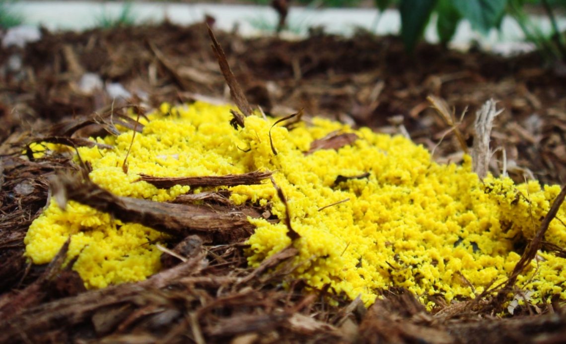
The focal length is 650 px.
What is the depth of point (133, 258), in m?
0.25
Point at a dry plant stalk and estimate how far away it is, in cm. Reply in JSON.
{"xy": [231, 84], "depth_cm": 31.4}
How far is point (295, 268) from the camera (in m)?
0.25
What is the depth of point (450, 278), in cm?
27.9
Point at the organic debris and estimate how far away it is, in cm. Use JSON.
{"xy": [208, 179], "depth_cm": 27.4}
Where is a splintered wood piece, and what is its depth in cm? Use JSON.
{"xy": [160, 211], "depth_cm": 25.3}
